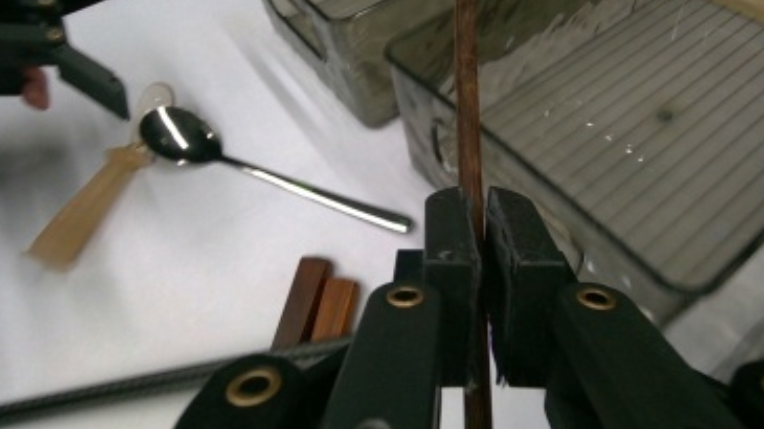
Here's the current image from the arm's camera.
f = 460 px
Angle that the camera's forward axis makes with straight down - 35°
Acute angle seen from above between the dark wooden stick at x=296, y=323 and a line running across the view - 77°
